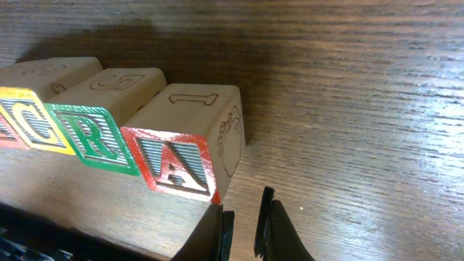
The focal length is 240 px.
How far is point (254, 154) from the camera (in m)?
0.10
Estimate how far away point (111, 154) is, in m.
0.09
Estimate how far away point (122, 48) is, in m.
0.09
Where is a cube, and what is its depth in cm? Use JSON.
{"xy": [184, 134], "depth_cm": 6.6}
